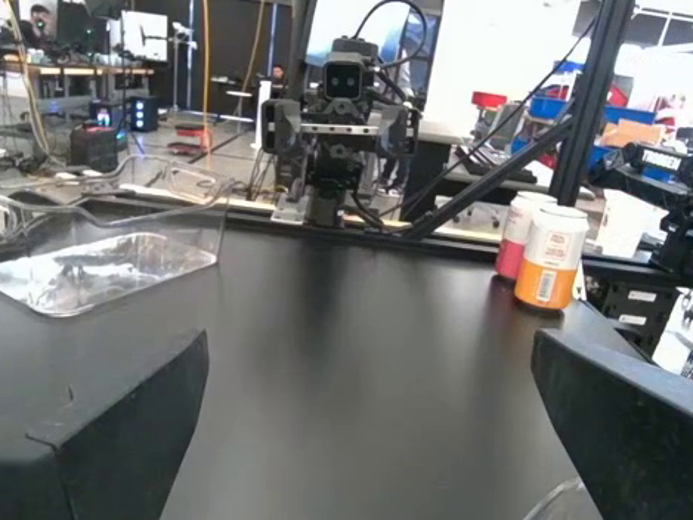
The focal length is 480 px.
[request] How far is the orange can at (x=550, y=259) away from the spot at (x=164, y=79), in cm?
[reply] around 431.2 cm
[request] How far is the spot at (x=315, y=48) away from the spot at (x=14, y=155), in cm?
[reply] around 395.2 cm
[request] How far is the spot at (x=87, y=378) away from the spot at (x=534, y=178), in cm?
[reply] around 80.7 cm
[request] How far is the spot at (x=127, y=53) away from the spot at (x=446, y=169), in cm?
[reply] around 388.3 cm
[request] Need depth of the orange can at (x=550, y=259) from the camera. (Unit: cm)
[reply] around 61.7 cm
